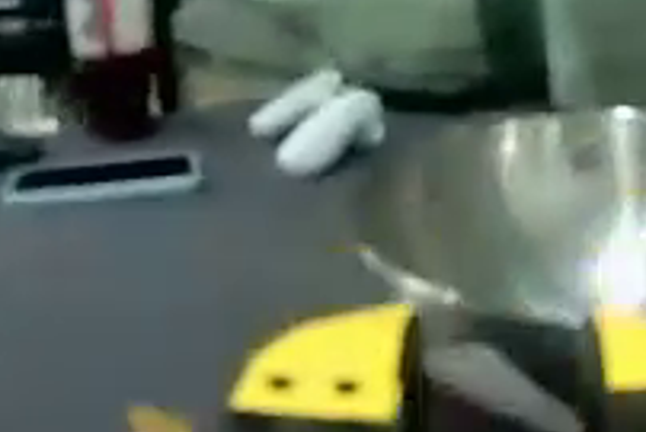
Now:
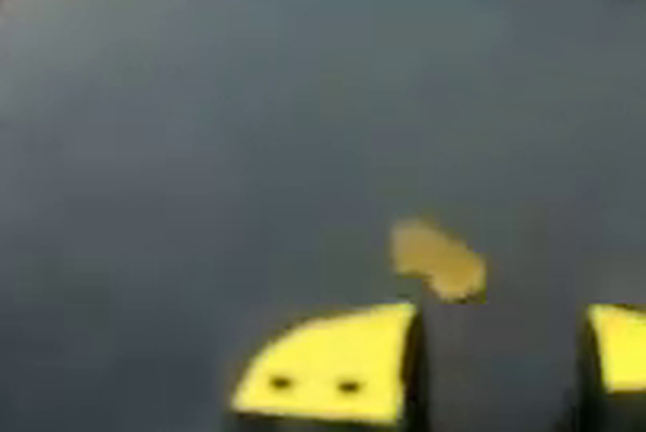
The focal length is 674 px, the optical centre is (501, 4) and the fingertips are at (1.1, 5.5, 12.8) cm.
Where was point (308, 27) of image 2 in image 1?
[53, 254]
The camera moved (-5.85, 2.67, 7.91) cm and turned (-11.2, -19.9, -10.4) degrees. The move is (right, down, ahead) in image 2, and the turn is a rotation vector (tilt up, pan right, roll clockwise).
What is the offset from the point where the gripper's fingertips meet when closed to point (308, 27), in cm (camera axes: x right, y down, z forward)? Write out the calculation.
Match in image 1: (53, 254)
Lens distortion: too large to triangulate
Depth: about 35.1 cm
Right of the camera: about -10.4 cm
Down from the camera: about 1.2 cm
From the fingertips = (right, down, depth) - fingertips = (-10.4, 1.2, 35.1) - (1.1, 5.5, 12.8) = (-11.5, -4.3, 22.3) cm
Between the fingers? no
